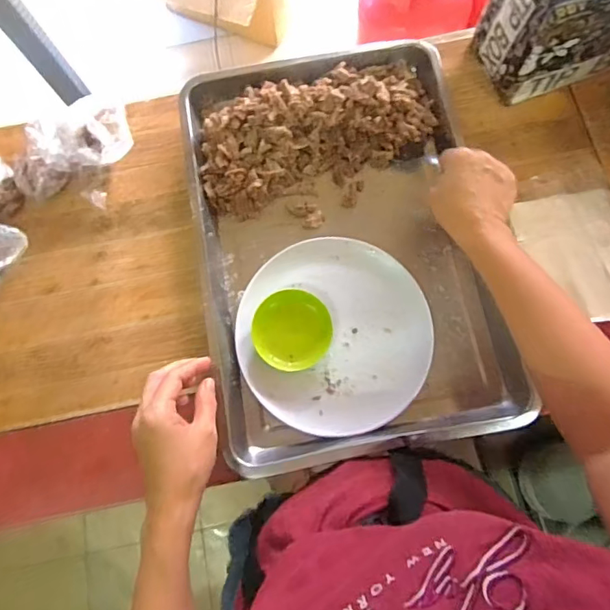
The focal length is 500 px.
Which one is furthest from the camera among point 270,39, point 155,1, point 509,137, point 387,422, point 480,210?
point 270,39

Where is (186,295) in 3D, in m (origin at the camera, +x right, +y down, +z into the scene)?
(-0.146, -0.013, 0.609)

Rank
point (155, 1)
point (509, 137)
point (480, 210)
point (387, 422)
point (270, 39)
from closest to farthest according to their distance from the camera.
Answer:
point (480, 210) → point (387, 422) → point (509, 137) → point (155, 1) → point (270, 39)

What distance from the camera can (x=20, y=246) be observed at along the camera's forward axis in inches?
22.05

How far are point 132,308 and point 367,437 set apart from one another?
312mm

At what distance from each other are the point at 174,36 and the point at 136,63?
14.3 cm

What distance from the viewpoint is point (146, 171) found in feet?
2.108

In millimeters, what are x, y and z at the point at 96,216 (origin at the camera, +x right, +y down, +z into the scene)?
(-268, -114, 623)

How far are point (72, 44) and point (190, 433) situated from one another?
4.623ft

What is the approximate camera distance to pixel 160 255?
0.617 meters

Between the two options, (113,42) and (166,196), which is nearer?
(166,196)

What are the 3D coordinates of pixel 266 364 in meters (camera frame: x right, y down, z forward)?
(-0.044, 0.065, 0.572)

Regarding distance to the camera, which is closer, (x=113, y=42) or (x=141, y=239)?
(x=141, y=239)

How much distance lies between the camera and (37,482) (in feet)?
1.854

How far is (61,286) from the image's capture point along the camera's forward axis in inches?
24.10

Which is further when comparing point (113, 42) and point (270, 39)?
point (270, 39)

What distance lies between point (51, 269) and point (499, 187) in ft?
1.743

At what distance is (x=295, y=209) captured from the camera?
0.615m

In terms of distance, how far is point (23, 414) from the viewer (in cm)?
58.6

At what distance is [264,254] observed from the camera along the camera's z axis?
0.614m

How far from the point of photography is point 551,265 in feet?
1.976

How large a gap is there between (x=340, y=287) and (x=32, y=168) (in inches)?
15.74

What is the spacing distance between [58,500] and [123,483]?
6.6cm
